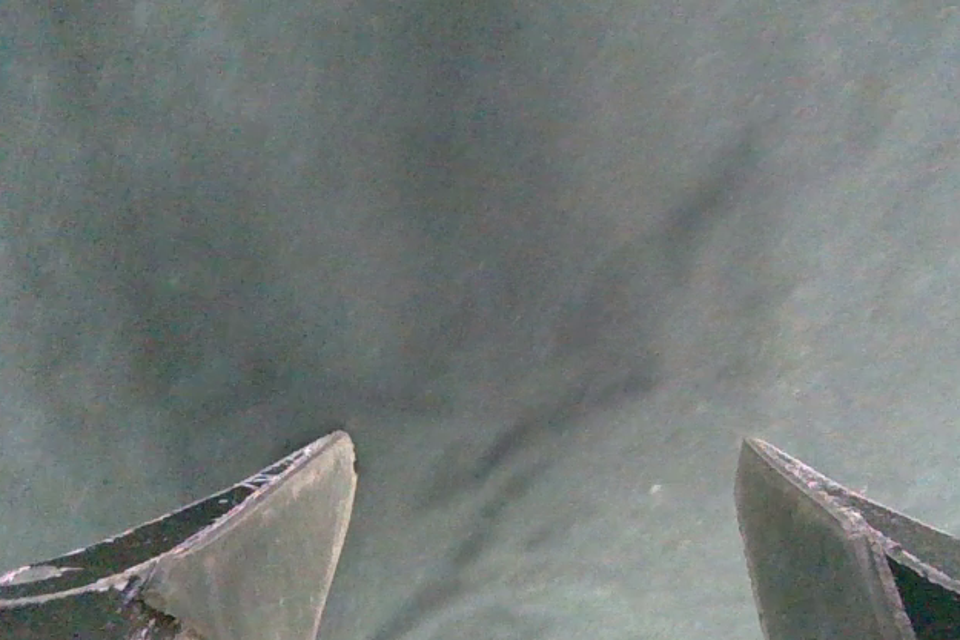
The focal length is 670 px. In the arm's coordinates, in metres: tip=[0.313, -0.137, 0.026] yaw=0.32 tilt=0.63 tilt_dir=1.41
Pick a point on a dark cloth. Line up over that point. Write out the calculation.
Dark cloth: pixel (544, 307)
Spot straight below the gripper: (518, 421)
Offset right in the picture ≈ 0.006 m
Offset up in the picture ≈ 0.028 m
Picture right, in the arm's axes = (cos(yaw), sin(yaw)) = (cos(0.32), sin(0.32)) = (0.949, 0.315)
Picture up, in the arm's axes = (-sin(yaw), cos(yaw)) = (-0.315, 0.949)
Move = offset right * picture right + offset up * picture up = 0.006 * (0.949, 0.315) + 0.028 * (-0.315, 0.949) = (-0.003, 0.028) m
New position = tip + move = (0.313, -0.137) + (-0.003, 0.028) = (0.310, -0.109) m
Distance to move = sqrt((-0.003)^2 + 0.028^2) = 0.028 m
Lined up to begin with (within 0.02 m)? 0.028 >= 0.02, so no
